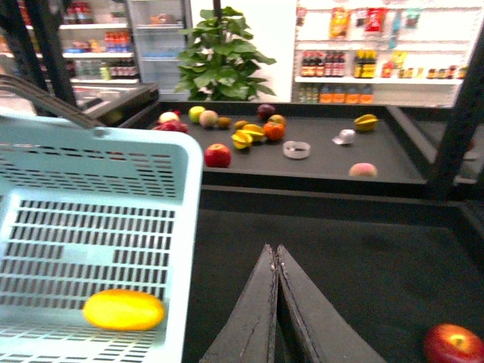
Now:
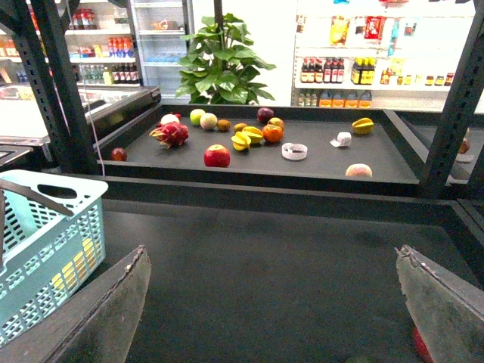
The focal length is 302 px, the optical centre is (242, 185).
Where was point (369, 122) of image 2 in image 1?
[372, 119]
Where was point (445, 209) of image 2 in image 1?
[452, 211]
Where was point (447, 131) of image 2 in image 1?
[456, 131]
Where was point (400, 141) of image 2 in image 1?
[404, 139]
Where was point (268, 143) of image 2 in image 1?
[269, 141]
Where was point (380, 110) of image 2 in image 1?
[382, 105]
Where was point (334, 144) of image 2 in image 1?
[337, 141]
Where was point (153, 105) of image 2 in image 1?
[152, 102]
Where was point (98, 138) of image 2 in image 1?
hidden
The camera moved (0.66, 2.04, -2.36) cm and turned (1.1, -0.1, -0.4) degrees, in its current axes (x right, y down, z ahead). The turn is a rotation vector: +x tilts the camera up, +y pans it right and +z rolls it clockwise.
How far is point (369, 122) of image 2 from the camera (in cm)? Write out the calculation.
Match in image 1: (372, 119)
Lens distortion: small
Corrected for the turn = (372, 119) rotated by (-1.1, 0.1, 0.4) degrees = (373, 126)
Parallax in x = 373 - 369 = 4 px, too small to triangulate
Depth ≈ 134.0 cm
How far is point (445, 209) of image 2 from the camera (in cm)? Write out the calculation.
Match in image 1: (452, 211)
Lens distortion: small
Corrected for the turn = (452, 211) rotated by (-1.1, 0.1, 0.4) degrees = (453, 218)
Parallax in y = 218 - 209 = 9 px, too small to triangulate
Depth ≈ 76.7 cm
